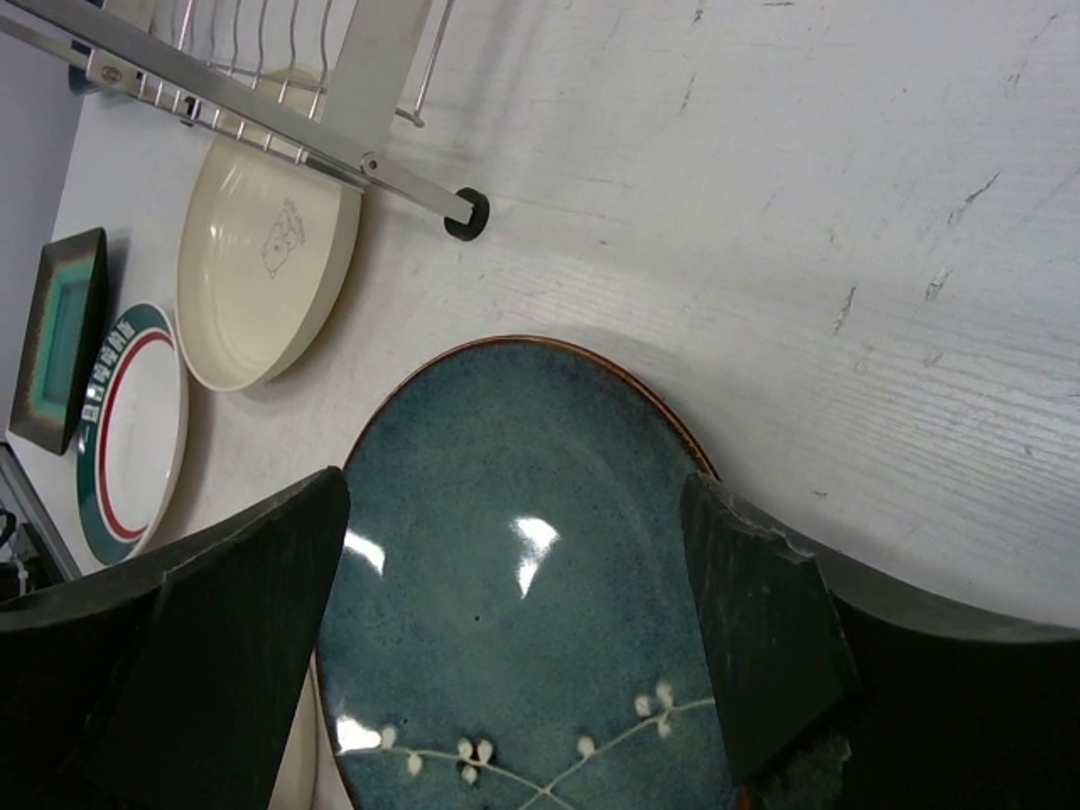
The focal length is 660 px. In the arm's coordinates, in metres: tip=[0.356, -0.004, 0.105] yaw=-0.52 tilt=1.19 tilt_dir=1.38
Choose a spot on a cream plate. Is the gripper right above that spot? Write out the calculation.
Cream plate: pixel (267, 243)
Going straight down, the gripper lands at: (670, 505)
Gap right in the picture ≈ -0.288 m
Gap up in the picture ≈ 0.175 m
Picture right, in the arm's axes = (cos(yaw), sin(yaw)) = (cos(-0.52), sin(-0.52)) = (0.868, -0.497)
Picture up, in the arm's axes = (-sin(yaw), cos(yaw)) = (0.497, 0.868)
Move = gap right × picture right + gap up × picture up = -0.288 × (0.868, -0.497) + 0.175 × (0.497, 0.868) = (-0.163, 0.295) m
Target = tip + move = (0.356, -0.004) + (-0.163, 0.295) = (0.193, 0.291) m
Length of the move = √((-0.163)² + 0.295²) = 0.337 m
Lined up (within 0.02 m)? 0.337 ≥ 0.02, so no
